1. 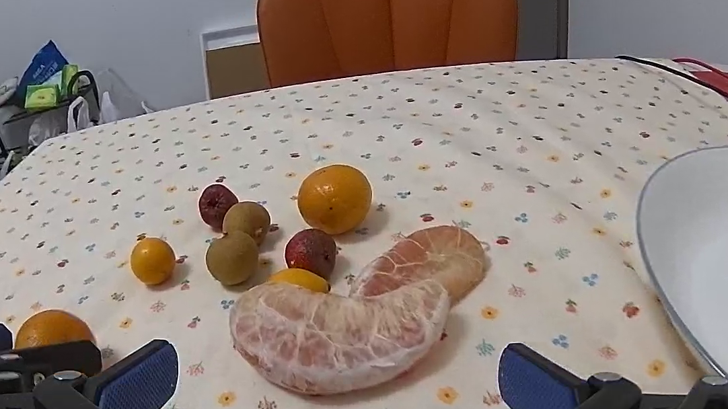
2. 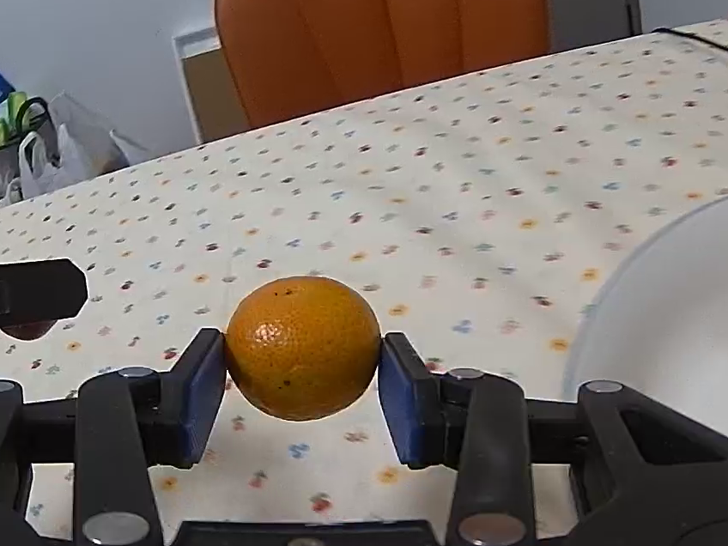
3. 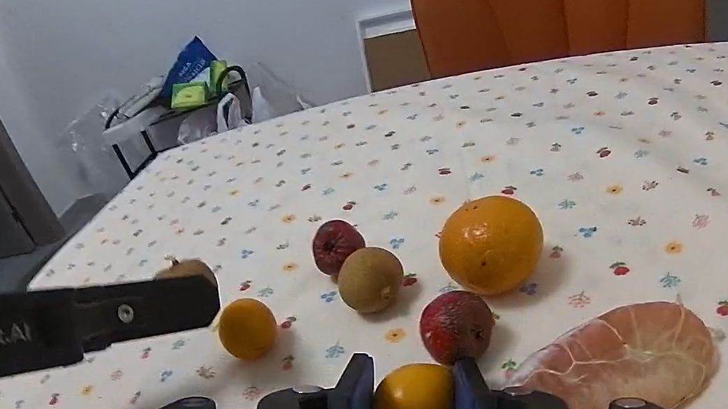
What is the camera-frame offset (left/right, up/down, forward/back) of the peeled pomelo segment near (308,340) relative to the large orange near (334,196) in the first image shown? 1.0cm left, 6.1cm down and 7.1cm back
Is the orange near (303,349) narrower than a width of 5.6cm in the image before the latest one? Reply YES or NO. YES
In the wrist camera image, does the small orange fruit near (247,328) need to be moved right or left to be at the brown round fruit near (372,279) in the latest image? right
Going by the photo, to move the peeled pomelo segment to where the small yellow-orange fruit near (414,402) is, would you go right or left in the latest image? left
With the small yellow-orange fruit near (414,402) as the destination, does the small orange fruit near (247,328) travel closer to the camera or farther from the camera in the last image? closer
